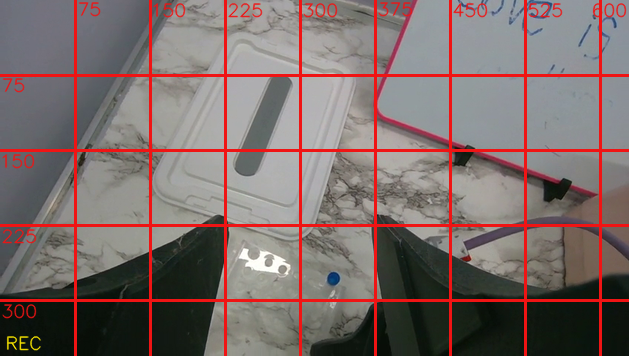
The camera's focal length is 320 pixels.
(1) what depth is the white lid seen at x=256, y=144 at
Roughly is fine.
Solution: 0.44 m
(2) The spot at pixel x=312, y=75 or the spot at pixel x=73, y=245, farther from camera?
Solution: the spot at pixel x=312, y=75
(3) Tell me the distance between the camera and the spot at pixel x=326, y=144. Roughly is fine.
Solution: 0.45 m
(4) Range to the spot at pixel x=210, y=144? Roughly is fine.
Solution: 0.43 m
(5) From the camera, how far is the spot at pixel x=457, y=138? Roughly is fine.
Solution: 0.47 m
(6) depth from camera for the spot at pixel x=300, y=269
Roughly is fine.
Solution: 0.40 m
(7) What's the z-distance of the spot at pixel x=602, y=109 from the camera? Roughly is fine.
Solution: 0.42 m
